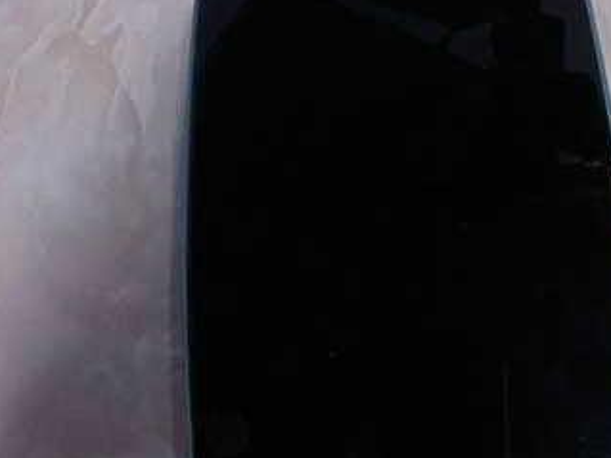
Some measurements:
farther one between pixel x=441, y=173 and pixel x=67, y=102 - pixel x=67, y=102
farther one between pixel x=533, y=414 and pixel x=234, y=115 - pixel x=234, y=115
measured depth of pixel x=112, y=64 - 5.3 inches
pixel x=131, y=355 depth - 4.7 inches
range to pixel x=62, y=35 - 5.5 inches
est. distance pixel x=112, y=64 to pixel x=131, y=355 - 2.3 inches
